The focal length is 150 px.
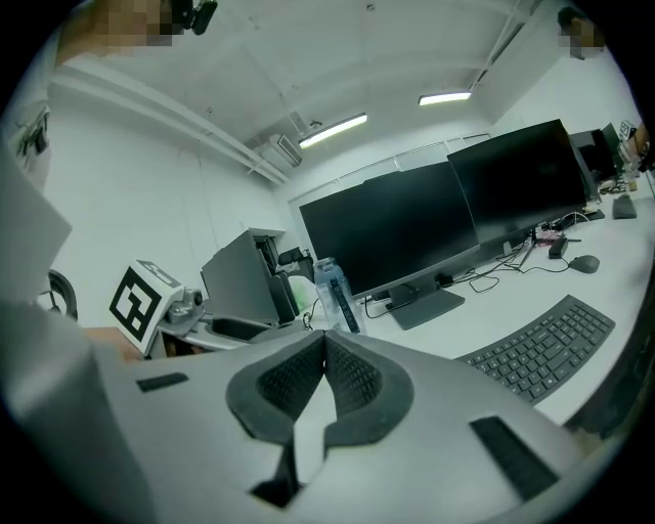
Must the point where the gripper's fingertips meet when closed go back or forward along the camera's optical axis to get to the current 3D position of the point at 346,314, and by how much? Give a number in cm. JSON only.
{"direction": "forward", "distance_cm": 20.9}

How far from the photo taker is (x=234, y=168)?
216.1cm

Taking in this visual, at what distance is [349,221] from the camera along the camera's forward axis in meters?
0.434

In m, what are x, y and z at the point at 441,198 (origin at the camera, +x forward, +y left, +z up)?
(0.405, -0.362, 0.188)

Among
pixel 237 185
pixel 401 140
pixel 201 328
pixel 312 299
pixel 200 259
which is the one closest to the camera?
pixel 201 328

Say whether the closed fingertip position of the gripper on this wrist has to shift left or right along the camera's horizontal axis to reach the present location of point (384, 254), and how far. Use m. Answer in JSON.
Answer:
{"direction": "right", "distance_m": 0.172}

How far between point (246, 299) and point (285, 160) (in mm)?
3098

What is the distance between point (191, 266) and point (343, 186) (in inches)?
107.72

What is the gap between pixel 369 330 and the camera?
446mm

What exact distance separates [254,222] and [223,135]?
1.324 metres

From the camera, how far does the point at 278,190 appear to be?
319.2cm

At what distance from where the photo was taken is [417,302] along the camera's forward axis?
46.9 centimetres

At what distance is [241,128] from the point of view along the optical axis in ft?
6.553

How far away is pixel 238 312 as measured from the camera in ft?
1.901

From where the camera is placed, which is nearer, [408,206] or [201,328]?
[201,328]

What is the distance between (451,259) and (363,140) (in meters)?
3.240

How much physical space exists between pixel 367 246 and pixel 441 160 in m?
3.349

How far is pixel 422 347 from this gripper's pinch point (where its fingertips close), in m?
0.319

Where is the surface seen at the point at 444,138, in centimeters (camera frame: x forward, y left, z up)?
(218.6, -235.9, 239.0)

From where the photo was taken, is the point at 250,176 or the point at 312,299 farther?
the point at 250,176

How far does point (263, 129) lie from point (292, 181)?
3.919 ft

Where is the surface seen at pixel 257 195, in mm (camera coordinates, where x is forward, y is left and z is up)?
(2608, 1291, 1139)

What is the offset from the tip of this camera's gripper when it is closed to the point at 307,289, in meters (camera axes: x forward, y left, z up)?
(0.838, 0.115, -0.144)

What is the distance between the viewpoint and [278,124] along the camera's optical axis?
2263mm

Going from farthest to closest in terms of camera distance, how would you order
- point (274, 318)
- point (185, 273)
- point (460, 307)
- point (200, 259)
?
point (200, 259)
point (185, 273)
point (274, 318)
point (460, 307)

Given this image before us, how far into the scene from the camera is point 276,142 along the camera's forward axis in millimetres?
2217

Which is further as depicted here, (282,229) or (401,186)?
(282,229)
